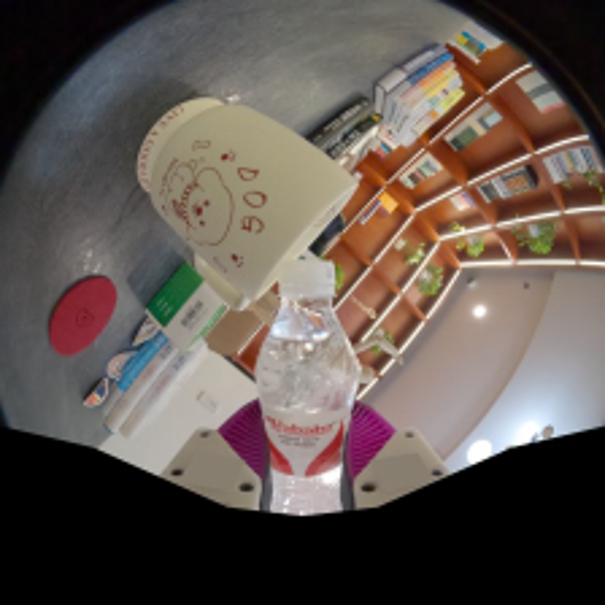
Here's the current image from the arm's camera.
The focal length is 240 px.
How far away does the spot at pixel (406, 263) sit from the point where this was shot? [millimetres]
Around 2363mm.
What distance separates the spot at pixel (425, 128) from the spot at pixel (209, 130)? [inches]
Around 18.5in.
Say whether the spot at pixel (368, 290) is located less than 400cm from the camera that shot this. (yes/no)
Yes.
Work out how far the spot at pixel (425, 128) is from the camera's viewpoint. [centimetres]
Around 32.7cm.
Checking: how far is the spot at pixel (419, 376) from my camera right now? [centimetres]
Around 205.7cm.
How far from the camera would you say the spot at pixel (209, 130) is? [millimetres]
Around 79mm.
